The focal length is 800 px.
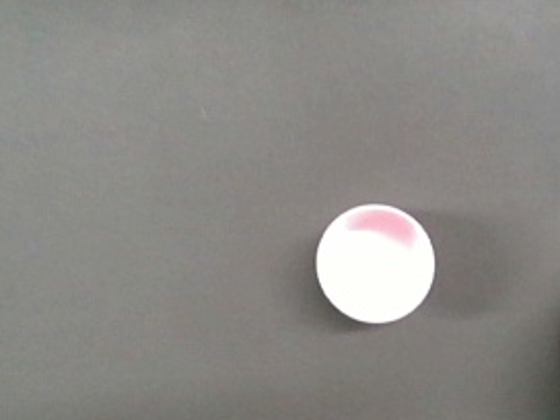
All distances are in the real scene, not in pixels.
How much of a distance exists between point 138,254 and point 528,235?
292 mm

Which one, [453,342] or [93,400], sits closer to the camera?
[453,342]

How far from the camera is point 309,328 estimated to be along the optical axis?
60.5cm

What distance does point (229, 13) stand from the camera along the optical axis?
0.59 meters

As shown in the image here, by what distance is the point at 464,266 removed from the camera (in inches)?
22.92

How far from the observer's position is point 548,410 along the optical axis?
0.58m

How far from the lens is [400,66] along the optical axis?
577 millimetres

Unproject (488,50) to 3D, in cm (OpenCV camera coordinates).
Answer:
(14.8, -11.3, 56.6)

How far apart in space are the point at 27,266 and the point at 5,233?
29 millimetres

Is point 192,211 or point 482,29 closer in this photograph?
point 482,29

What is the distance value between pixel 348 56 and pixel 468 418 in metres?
0.28

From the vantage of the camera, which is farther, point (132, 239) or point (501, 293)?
point (132, 239)

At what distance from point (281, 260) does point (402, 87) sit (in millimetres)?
155

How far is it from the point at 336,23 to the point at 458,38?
8.6cm

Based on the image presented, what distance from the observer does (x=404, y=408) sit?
599 millimetres

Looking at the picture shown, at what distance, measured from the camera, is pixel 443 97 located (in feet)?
1.89

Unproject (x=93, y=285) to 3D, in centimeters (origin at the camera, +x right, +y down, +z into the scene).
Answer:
(-14.0, 5.9, 62.8)

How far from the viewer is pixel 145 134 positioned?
61.2 cm

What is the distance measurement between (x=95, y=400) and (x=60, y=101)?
0.23 meters

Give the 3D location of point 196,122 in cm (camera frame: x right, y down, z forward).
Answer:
(-5.9, -6.2, 60.5)

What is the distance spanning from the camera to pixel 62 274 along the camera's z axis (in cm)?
63.2
